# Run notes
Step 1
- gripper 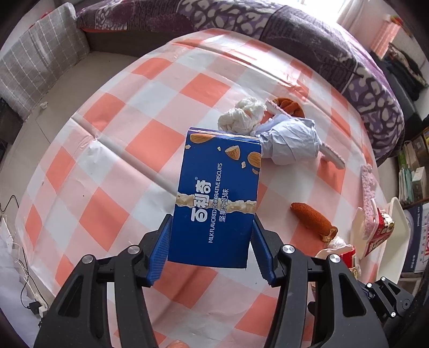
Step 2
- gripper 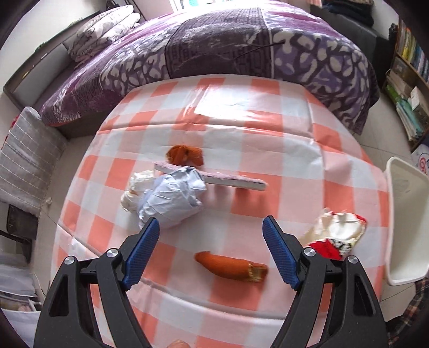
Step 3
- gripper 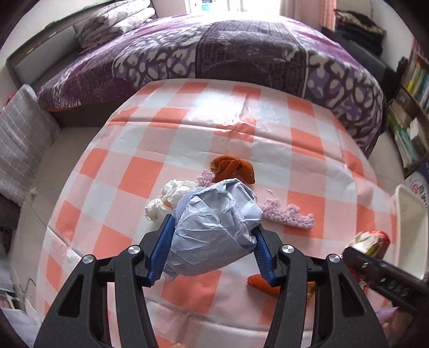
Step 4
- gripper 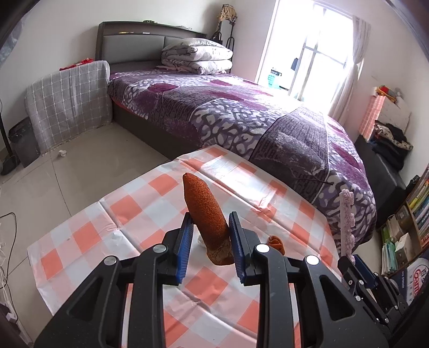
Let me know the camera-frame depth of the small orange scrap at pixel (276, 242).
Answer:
30.8 cm.
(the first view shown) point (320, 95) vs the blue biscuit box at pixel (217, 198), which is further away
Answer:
Point (320, 95).
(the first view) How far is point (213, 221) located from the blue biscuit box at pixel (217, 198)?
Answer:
1.5 cm.
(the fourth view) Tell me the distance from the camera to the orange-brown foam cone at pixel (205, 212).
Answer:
11.0 cm.
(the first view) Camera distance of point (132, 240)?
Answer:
15.2 cm.
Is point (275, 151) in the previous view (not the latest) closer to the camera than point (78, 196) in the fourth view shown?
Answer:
Yes.
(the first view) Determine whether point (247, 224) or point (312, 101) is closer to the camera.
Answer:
Point (247, 224).
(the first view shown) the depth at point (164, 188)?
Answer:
17.3 cm.
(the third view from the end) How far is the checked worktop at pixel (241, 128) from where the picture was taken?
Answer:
23.0 cm.
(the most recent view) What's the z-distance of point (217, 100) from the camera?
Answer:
69.2 cm.
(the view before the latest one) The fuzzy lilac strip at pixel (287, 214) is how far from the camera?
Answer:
17.2 cm.
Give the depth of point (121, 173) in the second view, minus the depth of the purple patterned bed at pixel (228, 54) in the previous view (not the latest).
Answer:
-4.2 cm.
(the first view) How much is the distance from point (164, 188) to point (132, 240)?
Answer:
6.8 cm.
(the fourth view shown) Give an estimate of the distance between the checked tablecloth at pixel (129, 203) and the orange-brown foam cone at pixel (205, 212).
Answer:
28.2 cm.
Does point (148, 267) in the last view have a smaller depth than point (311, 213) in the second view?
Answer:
Yes.
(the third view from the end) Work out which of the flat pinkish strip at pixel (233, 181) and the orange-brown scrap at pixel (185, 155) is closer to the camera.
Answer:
The flat pinkish strip.
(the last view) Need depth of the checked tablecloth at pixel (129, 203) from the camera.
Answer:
32.8 cm.
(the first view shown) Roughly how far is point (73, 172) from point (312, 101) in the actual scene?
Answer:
38.8 cm.
